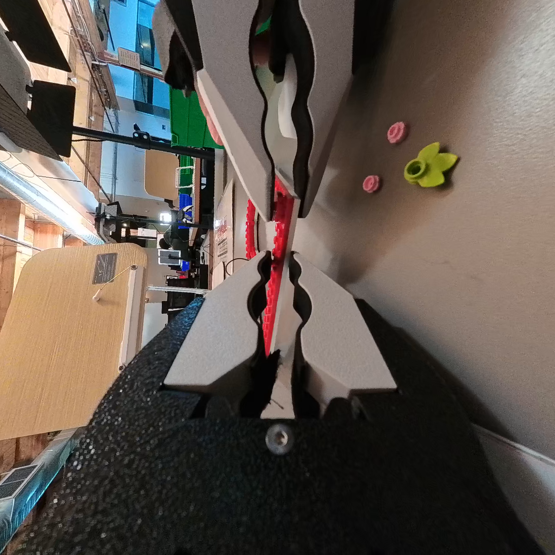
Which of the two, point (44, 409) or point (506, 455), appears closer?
point (506, 455)

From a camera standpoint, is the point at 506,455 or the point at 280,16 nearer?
the point at 506,455

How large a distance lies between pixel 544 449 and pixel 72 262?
2.142ft

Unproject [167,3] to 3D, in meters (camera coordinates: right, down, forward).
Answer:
(-0.037, -0.092, 0.079)

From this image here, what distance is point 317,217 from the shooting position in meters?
0.157

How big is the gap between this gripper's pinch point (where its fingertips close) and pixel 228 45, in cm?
9.8

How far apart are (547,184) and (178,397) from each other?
0.109 m

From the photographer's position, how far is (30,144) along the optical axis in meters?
0.450

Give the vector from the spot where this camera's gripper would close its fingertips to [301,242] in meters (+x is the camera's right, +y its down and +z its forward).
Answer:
(0.018, -0.011, 0.024)

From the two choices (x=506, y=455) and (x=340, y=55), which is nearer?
(x=506, y=455)

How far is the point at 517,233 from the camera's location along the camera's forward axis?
6.4 cm

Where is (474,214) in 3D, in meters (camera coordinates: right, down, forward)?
(0.062, -0.020, 0.073)

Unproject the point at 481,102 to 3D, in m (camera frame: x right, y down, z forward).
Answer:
(0.063, -0.054, 0.072)

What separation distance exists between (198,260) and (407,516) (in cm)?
405.0

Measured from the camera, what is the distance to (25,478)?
10.093 feet

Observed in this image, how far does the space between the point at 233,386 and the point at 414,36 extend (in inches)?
5.84

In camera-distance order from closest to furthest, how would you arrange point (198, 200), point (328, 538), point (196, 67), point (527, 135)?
point (328, 538)
point (527, 135)
point (196, 67)
point (198, 200)

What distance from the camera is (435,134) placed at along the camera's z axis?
0.280 feet

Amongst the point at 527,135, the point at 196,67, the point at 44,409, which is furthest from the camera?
the point at 44,409

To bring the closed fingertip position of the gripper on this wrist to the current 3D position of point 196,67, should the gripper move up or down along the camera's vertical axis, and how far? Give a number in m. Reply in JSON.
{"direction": "up", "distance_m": 0.063}

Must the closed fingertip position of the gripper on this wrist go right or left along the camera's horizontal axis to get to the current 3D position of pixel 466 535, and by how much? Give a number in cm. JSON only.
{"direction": "right", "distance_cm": 3.1}

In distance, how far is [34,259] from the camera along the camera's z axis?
0.477 m

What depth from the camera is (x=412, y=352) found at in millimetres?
73

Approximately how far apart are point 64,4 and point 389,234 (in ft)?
24.071

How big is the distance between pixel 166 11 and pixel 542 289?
0.145 m

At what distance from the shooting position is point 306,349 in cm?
7.4

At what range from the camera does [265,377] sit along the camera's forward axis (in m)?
0.214
